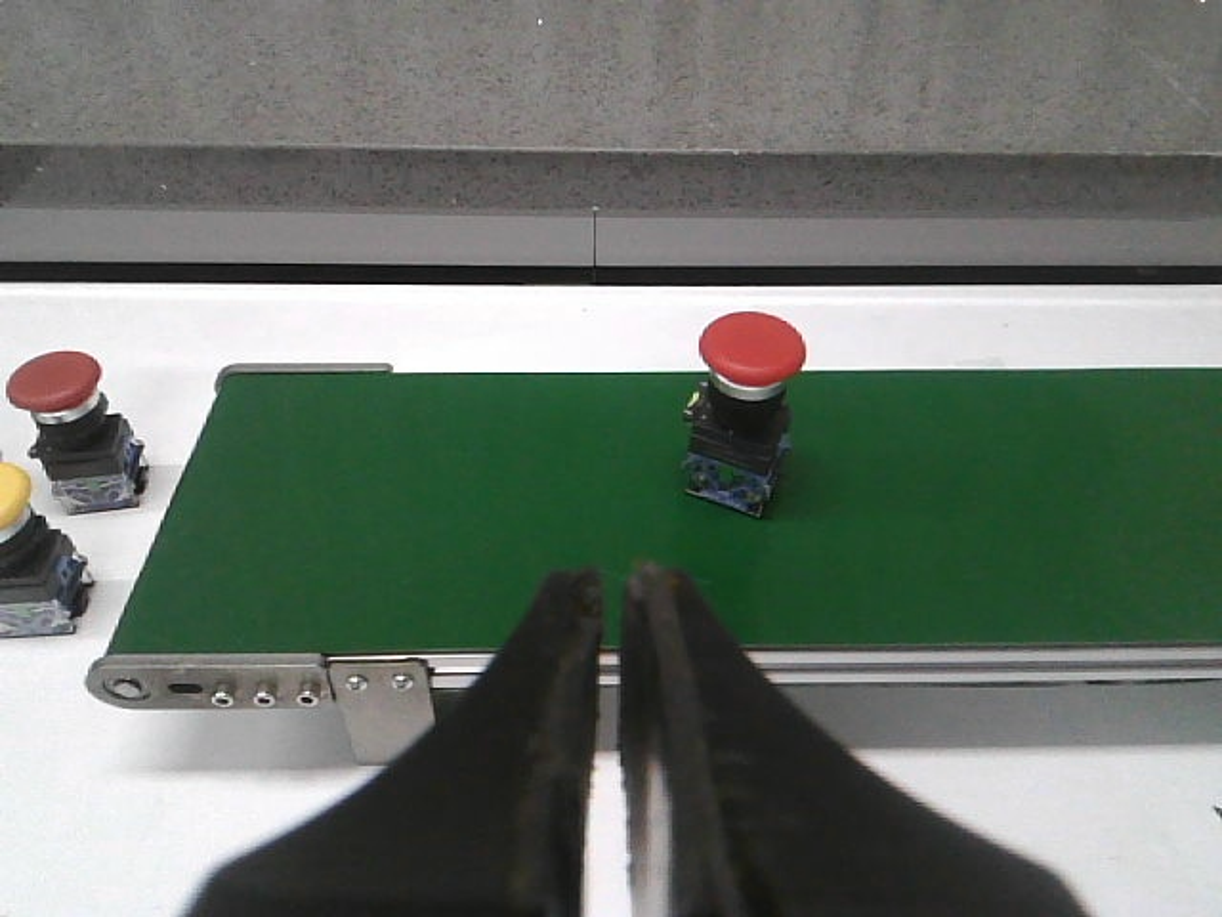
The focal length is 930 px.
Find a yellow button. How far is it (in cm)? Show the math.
Position in the image: (14, 482)
Edges: (16, 467), (16, 520)
Size in pixels = 520 - 467 = 53 px
Actual size ≈ 2.1 cm
Depth = focal length × actual size / size in pixels = 930 × 2.1 / 53 = 36.8 cm
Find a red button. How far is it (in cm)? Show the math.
Position in the image: (753, 348)
Edges: (699, 349), (804, 349)
Size in pixels = 804 - 699 = 105 px
Actual size ≈ 3.8 cm
Depth = focal length × actual size / size in pixels = 930 × 3.8 / 105 = 33.7 cm
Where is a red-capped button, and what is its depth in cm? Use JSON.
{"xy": [58, 381], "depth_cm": 41.0}
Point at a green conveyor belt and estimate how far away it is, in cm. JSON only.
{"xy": [354, 514], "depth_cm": 35.4}
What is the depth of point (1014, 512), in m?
0.364
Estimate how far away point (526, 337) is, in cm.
54.3
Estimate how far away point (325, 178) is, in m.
0.537
